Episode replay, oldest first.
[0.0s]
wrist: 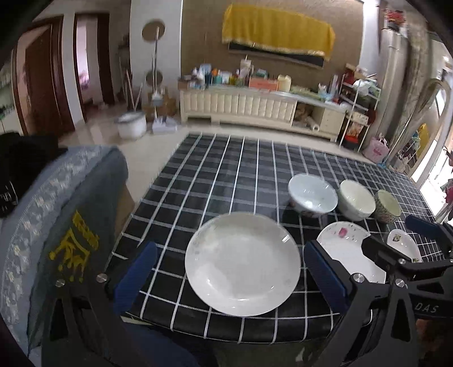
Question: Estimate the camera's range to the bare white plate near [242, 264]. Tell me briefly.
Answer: Somewhere near 10.4in.

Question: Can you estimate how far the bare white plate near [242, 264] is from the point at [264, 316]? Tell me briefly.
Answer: Around 3.8in.

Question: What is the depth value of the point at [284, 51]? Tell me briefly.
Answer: Around 50.0in.

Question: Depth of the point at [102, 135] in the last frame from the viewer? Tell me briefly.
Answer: Roughly 60.1in.

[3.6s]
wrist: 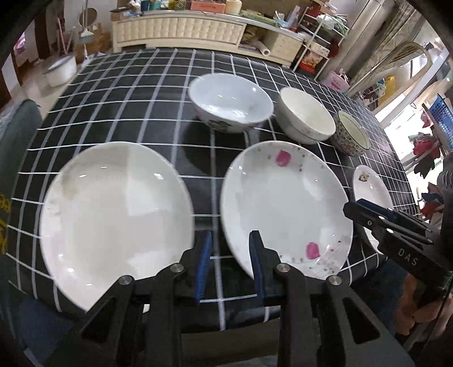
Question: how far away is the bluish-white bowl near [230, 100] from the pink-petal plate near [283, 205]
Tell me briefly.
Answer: 6.8in

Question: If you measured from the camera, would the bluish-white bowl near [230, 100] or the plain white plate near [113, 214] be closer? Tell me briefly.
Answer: I'd say the plain white plate.

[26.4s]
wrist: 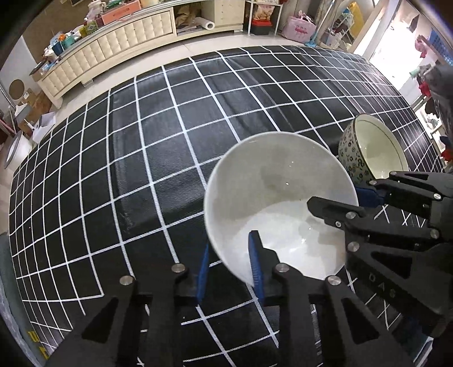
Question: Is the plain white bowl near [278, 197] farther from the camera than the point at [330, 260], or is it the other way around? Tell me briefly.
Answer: I'd go with the plain white bowl near [278, 197].

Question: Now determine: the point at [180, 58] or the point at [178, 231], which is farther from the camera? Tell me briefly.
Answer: The point at [180, 58] is farther.

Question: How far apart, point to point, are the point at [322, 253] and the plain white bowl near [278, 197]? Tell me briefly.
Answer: I'd say 2.6in.

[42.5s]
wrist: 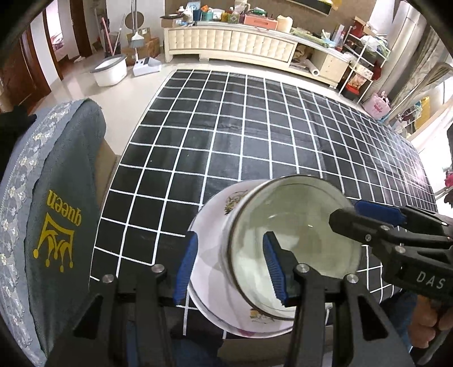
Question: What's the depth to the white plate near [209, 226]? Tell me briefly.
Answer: It's about 7.2in away.

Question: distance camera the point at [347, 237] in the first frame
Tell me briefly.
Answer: 11.6in, roughly.

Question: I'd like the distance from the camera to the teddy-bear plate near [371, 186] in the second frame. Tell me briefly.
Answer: It's roughly 10.9in from the lens.

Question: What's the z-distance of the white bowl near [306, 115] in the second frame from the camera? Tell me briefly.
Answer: The camera is 11.1in from the white bowl near [306, 115] in the second frame.

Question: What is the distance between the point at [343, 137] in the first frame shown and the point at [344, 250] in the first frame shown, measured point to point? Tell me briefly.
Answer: Somewhere around 68.6in.

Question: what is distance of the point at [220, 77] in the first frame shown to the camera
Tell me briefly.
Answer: The camera is 54.3in from the point at [220, 77] in the first frame shown.

